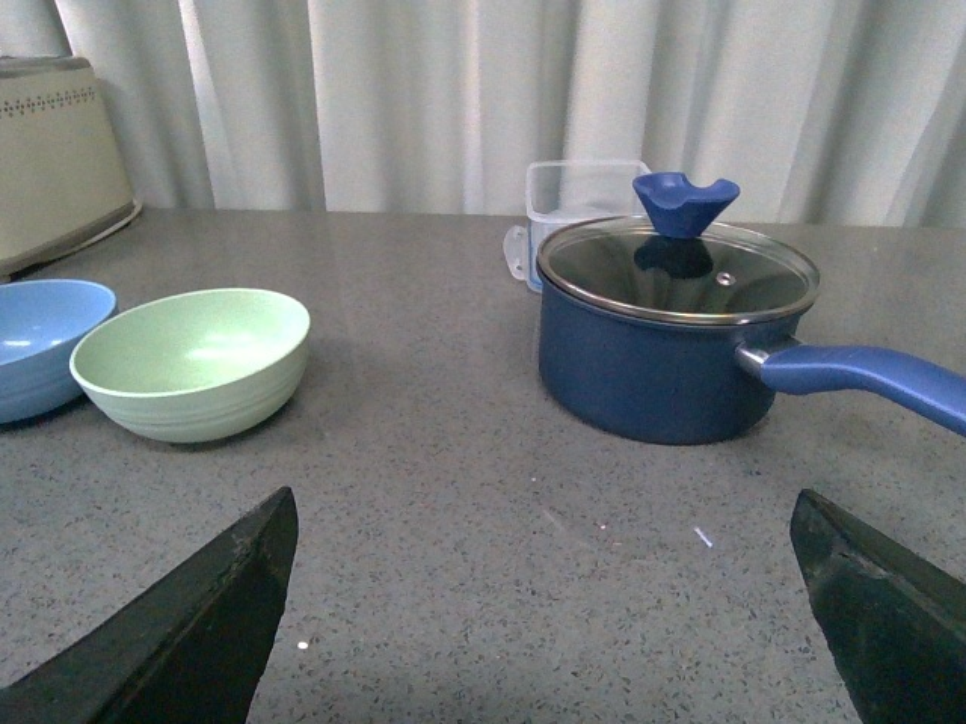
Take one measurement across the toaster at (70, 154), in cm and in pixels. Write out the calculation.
Actual span ≈ 21.3 cm
Edge pixels: (70, 56), (70, 252)
Apparent span = 252 − 56 = 196 px
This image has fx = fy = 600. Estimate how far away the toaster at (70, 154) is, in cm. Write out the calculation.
Distance from the camera = focal length × actual span ÷ apparent span = 600 × 21.3 ÷ 196 = 65.2 cm
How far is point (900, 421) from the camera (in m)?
0.386
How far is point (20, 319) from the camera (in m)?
0.440
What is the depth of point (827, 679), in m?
0.236
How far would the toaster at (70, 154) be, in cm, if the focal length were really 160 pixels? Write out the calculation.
Distance from the camera = focal length × actual span ÷ apparent span = 160 × 21.3 ÷ 196 = 17.4 cm
